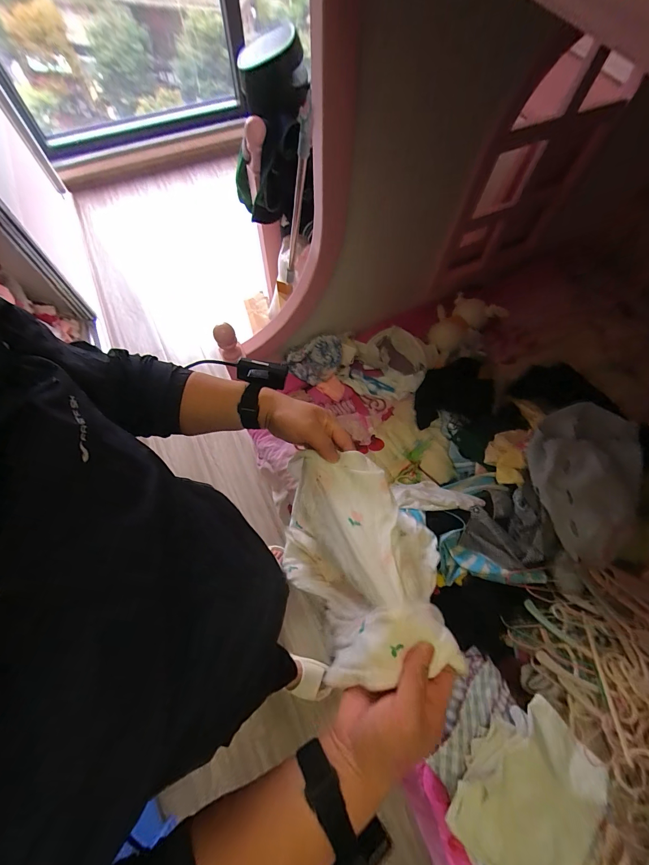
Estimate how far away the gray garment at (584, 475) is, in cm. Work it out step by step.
Endpoints: (588, 403), (588, 567)
True span ~ 37.5 cm
Span in the image = 567 - 403 = 164 px
Focal length ~ 340 px
Depth = focal length * true span / span in the image = 340 * 37.5 / 164 = 77.7 cm
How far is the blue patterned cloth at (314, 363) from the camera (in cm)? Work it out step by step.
Endpoints: (286, 360), (342, 360)
True span ~ 17.7 cm
Span in the image = 342 - 286 = 56 px
Depth = focal length * true span / span in the image = 340 * 17.7 / 56 = 107.5 cm
